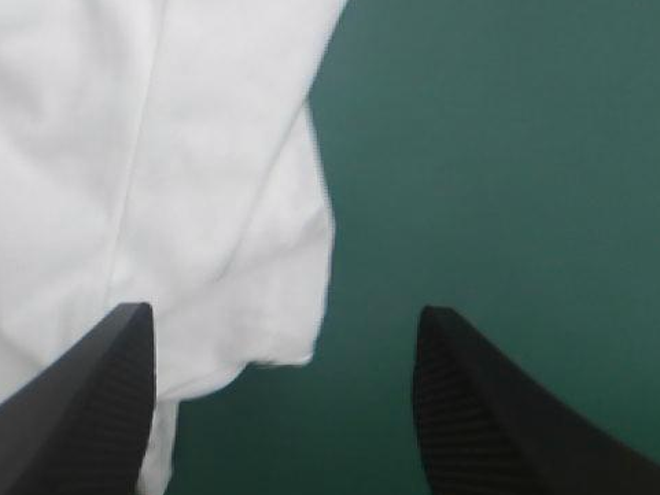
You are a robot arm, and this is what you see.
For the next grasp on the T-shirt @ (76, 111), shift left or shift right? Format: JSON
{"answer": "left"}
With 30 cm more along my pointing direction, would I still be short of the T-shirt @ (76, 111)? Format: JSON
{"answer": false}
